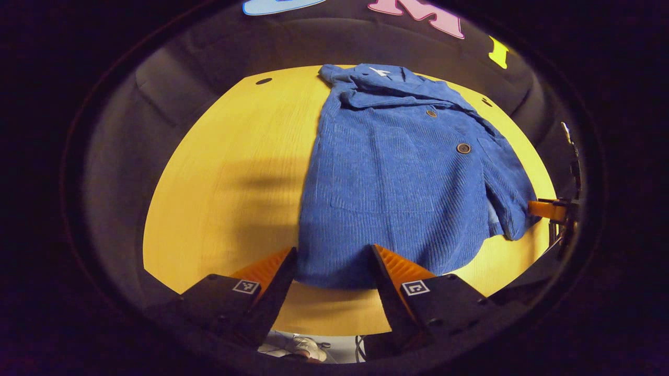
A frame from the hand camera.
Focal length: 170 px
Which is closer to where the photo was taken from, the yellow wooden table seen at <230, 177> or point <336, 99>?
the yellow wooden table seen at <230, 177>

Going by depth from the camera, is point <321, 85> the nearer one relative to point <270, 235>? Yes or no?
no

Need the farther of point <380, 313> and the blue ribbed button-up garment seen at <402, 172> from the camera.
the blue ribbed button-up garment seen at <402, 172>

Say the depth of point <313, 263>.
14.0 cm

Compare the depth of point <270, 218> and point <236, 92>. Which is farther?
point <236, 92>

